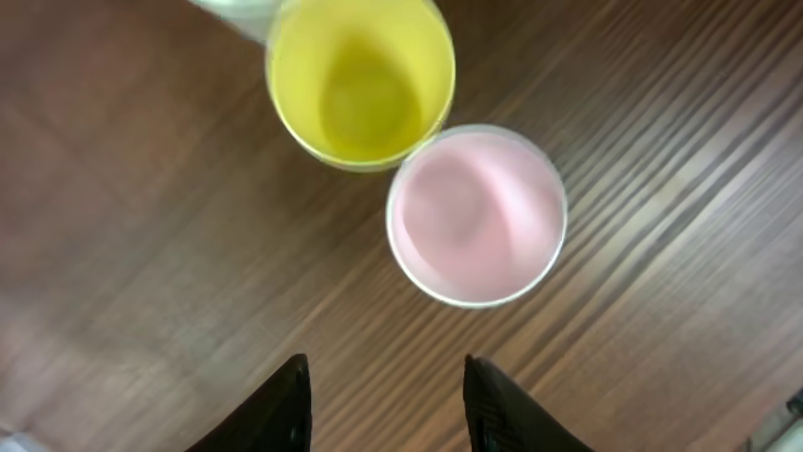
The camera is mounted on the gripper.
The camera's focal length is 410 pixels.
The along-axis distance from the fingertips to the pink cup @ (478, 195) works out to 16.8 cm.
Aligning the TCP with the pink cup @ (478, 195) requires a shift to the right.
